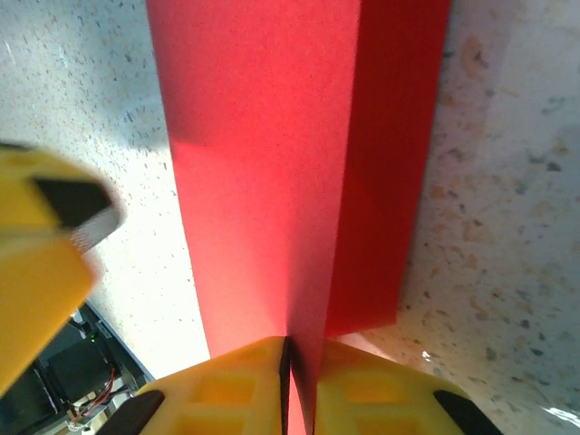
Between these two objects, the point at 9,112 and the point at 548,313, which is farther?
the point at 9,112

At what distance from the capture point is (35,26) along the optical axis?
196 mm

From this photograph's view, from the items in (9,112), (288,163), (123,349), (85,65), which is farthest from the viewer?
(123,349)

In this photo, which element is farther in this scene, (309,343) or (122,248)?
(122,248)

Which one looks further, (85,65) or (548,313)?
(85,65)

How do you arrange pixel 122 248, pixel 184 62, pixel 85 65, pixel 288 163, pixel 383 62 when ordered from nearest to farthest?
pixel 383 62 < pixel 288 163 < pixel 184 62 < pixel 85 65 < pixel 122 248

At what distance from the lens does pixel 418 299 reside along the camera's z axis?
0.079 m

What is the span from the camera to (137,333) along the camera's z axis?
324mm

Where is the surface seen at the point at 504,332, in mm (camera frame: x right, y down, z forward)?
(41, 21, 68)

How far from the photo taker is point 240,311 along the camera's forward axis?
0.122 m

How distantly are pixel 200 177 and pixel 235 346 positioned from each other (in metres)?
0.068

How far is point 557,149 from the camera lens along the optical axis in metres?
0.051

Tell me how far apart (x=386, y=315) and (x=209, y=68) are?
75 mm

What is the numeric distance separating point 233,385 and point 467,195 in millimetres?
57

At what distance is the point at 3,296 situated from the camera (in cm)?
6.6

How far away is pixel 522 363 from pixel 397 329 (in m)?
0.027

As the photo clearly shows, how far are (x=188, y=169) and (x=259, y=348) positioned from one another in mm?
71

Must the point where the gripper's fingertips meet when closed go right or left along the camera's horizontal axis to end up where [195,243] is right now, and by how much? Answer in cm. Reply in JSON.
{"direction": "left", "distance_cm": 4.1}

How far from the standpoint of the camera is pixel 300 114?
64 mm

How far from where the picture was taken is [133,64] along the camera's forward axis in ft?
0.433

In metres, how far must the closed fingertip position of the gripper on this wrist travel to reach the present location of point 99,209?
0.073

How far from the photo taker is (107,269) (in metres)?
0.309

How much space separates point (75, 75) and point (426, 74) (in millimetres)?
189

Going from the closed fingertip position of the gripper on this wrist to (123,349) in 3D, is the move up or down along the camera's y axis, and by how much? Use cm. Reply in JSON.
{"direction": "down", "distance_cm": 11.8}

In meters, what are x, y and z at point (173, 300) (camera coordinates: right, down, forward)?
(-0.069, 0.046, 0.207)

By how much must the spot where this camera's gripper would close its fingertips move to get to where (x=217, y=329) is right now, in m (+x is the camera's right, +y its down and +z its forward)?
(-0.034, 0.013, 0.063)

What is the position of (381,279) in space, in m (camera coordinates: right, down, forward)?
(0.019, 0.012, 0.075)
